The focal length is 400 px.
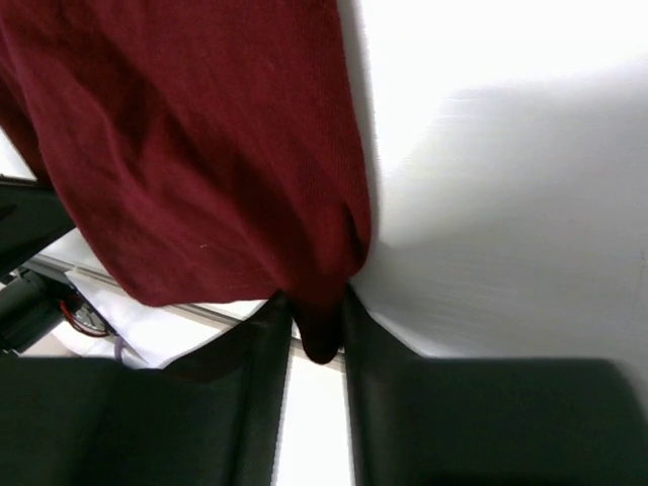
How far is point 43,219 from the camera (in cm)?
20.2

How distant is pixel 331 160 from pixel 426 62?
0.122 feet

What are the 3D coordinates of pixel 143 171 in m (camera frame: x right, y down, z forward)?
(-0.071, -0.026, 0.147)

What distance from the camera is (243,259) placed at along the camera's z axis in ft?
0.50

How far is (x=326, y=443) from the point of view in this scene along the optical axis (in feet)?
0.82

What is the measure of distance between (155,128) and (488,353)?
0.444ft

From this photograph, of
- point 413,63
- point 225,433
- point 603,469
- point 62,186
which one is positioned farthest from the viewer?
point 62,186

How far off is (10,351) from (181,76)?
40.2 centimetres

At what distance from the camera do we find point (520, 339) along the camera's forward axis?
11.7 cm

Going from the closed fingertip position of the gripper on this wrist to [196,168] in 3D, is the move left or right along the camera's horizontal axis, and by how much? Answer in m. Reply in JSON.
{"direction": "left", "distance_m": 0.040}

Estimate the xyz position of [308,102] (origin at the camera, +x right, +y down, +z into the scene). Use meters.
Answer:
(-0.006, -0.036, 0.103)

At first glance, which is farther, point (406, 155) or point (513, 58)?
point (406, 155)

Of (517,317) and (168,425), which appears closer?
(168,425)

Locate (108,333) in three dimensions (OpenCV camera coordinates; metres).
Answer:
(-0.241, 0.101, 0.424)

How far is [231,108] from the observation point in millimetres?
118

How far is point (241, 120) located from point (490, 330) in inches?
3.89

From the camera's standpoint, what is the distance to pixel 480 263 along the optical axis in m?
0.11

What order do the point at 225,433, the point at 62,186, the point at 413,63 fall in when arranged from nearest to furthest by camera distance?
the point at 225,433
the point at 413,63
the point at 62,186

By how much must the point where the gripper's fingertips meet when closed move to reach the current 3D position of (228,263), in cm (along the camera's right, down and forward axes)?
(-3.6, -1.0, 0.8)

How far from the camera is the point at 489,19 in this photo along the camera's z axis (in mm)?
72

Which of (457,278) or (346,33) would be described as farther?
(457,278)

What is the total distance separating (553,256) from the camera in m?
0.09

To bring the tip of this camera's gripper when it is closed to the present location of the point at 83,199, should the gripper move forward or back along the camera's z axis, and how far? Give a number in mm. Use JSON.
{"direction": "forward", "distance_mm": 30}

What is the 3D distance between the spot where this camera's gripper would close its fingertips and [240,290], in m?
0.04

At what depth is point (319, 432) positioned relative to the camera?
9.62 inches

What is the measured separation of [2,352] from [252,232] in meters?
0.39
